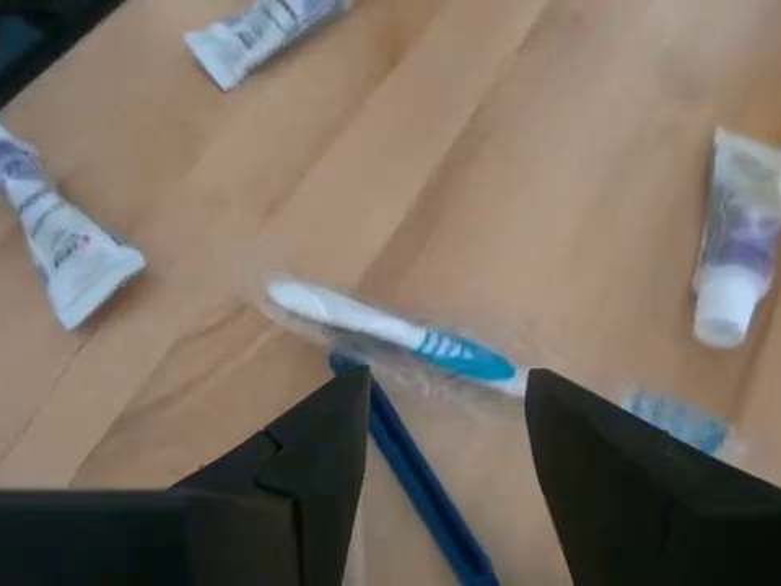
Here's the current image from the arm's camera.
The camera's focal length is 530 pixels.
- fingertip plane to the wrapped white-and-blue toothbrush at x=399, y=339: 3 inches
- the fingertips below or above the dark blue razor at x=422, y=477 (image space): Above
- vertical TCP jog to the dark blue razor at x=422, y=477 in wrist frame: Down 2 inches
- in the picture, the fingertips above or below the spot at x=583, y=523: Above
